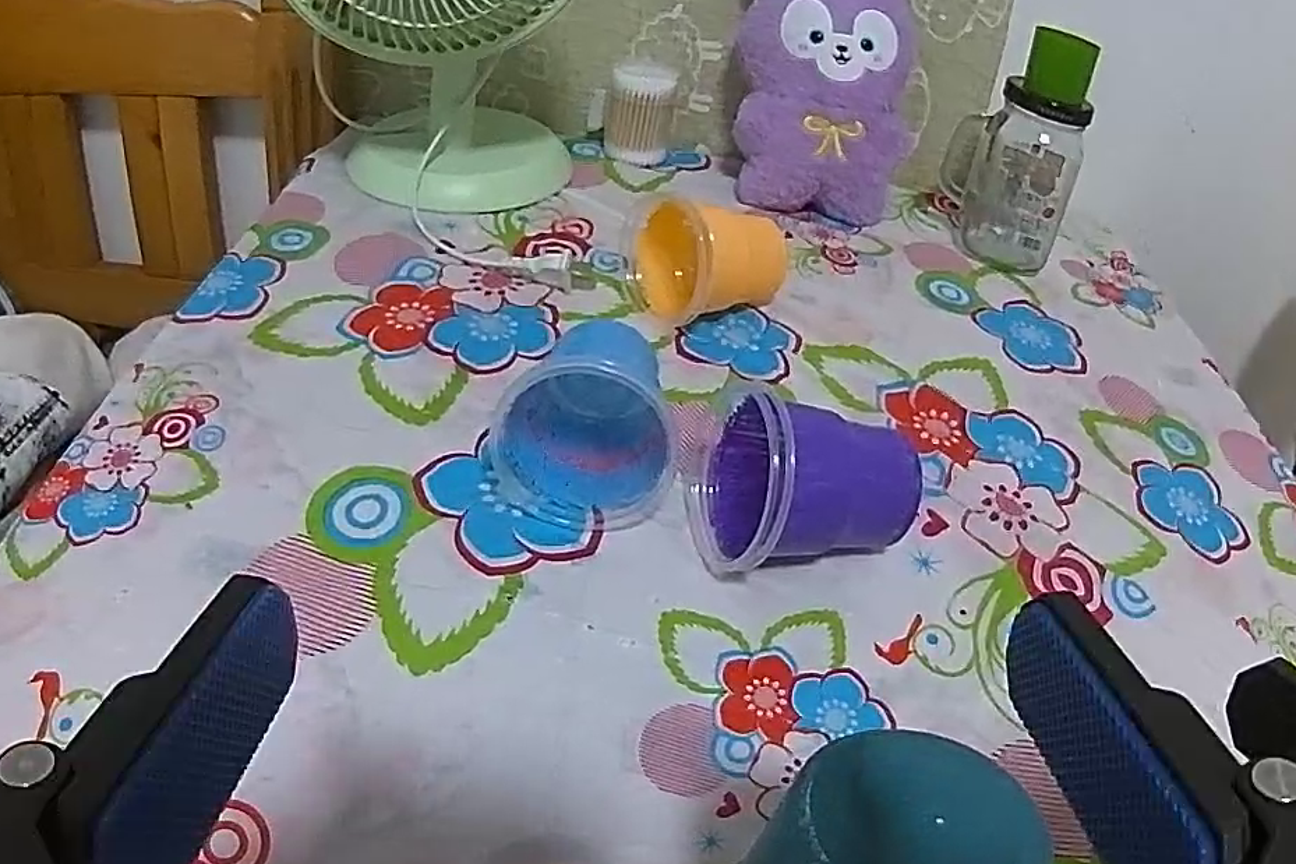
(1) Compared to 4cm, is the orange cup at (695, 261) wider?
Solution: Yep.
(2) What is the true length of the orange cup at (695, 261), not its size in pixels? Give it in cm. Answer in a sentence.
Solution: Based on the photo, the length of the orange cup at (695, 261) is estimated at 9.2cm.
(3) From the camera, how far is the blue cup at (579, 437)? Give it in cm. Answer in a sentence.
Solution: The blue cup at (579, 437) is at a depth of 39.4cm.
